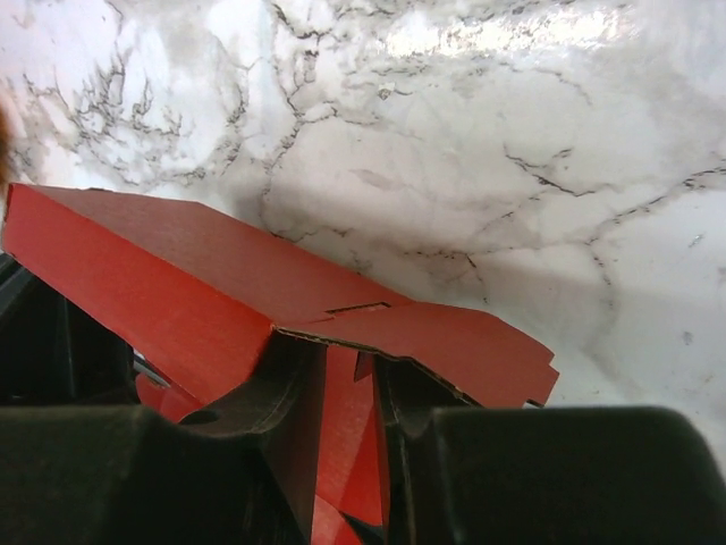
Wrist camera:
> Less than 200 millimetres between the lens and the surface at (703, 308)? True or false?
True.
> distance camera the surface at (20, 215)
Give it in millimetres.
~150 millimetres.
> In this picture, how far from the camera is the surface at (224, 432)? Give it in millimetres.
~64 millimetres.
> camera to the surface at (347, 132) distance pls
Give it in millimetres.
~176 millimetres.
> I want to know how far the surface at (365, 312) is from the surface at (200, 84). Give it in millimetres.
~160 millimetres.
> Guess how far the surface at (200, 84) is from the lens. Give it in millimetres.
~218 millimetres.
